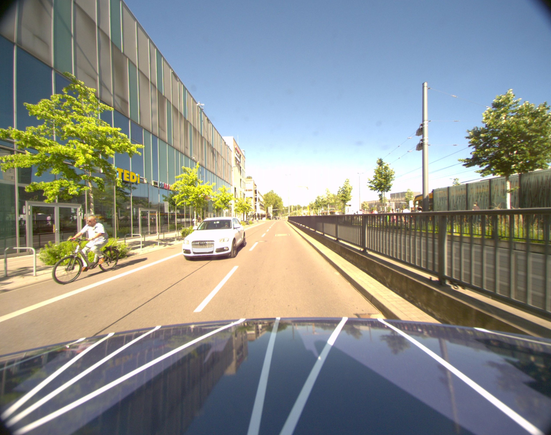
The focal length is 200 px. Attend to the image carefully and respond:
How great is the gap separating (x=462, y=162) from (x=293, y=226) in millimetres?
19557

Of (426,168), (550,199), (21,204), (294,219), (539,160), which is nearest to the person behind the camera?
(539,160)

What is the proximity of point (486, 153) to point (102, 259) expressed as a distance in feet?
48.0

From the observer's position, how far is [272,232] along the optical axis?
19969mm

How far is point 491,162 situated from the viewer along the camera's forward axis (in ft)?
27.2

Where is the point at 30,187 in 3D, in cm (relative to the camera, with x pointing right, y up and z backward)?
(-817, 98, -675)

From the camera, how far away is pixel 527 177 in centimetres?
820

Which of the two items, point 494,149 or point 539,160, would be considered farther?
point 494,149

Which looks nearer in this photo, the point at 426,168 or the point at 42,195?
the point at 42,195

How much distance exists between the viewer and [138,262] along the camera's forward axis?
8486mm

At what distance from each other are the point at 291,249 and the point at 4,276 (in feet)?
32.9

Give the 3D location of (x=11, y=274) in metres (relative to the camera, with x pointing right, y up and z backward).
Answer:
(-8.73, -1.88, -6.71)

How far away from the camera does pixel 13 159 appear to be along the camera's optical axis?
335 inches

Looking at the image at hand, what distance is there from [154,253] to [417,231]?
11.4 meters

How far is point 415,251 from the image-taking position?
3164 millimetres

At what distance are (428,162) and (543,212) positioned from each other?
5.96m

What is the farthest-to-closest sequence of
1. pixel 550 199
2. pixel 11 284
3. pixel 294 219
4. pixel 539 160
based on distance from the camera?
pixel 294 219 → pixel 550 199 → pixel 539 160 → pixel 11 284

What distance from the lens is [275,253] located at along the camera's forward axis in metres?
9.08

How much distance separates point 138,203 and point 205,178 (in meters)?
11.3

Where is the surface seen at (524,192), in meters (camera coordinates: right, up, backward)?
(10.54, 1.05, -8.25)

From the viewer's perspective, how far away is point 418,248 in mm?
3015

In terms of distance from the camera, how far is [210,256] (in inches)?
273

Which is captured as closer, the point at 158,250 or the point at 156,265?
the point at 156,265
